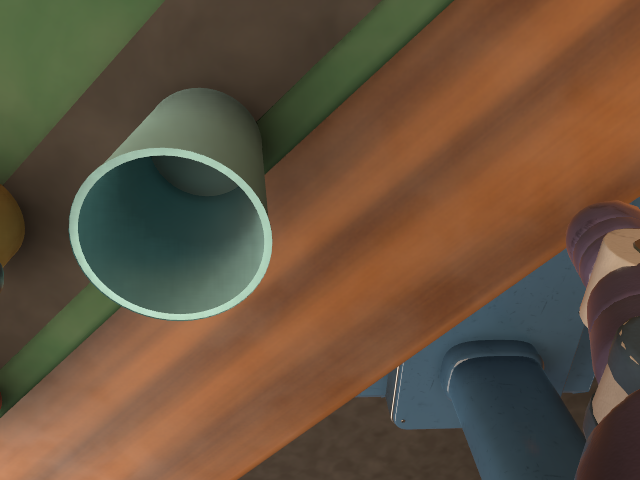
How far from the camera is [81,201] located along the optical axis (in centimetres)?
15.6

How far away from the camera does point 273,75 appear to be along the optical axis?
22.3 cm

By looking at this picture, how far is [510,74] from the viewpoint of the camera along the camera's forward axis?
24.7cm

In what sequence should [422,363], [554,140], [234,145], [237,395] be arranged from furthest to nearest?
[422,363], [237,395], [554,140], [234,145]

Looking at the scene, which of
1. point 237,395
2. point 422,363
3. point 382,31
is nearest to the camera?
point 382,31

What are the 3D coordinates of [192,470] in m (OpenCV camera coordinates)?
(-0.084, 0.152, 0.363)

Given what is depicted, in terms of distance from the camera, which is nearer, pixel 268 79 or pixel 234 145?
pixel 234 145

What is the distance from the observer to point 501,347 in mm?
942

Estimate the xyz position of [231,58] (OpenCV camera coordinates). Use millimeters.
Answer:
(-35, -72, 219)

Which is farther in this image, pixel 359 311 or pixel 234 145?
pixel 359 311

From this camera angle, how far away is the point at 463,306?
310mm

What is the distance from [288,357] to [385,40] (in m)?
0.184

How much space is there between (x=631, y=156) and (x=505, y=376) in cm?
68.7

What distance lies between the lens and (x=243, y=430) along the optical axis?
0.347m

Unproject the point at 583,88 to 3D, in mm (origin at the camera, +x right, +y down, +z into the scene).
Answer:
(121, -69, 252)

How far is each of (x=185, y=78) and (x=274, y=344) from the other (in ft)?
0.518

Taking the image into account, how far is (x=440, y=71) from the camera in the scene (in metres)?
0.244

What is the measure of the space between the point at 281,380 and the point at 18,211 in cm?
16.9

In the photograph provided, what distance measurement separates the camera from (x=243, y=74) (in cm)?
22.2

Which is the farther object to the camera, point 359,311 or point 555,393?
point 555,393

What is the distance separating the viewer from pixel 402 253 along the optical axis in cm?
29.0

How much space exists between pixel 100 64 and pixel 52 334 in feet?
0.469
